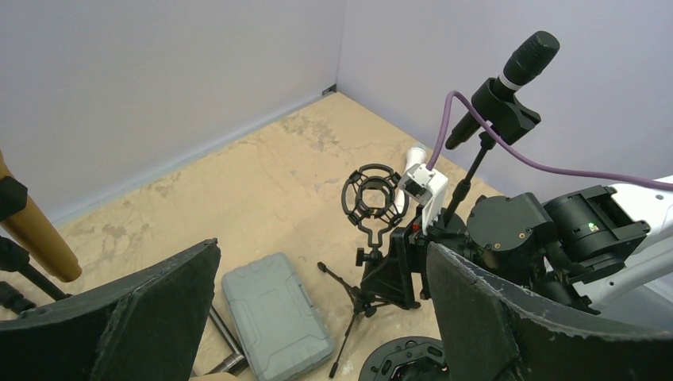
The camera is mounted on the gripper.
Looking at this frame, how far are the fingertips from the gold microphone @ [28, 226]? 37.1 centimeters.
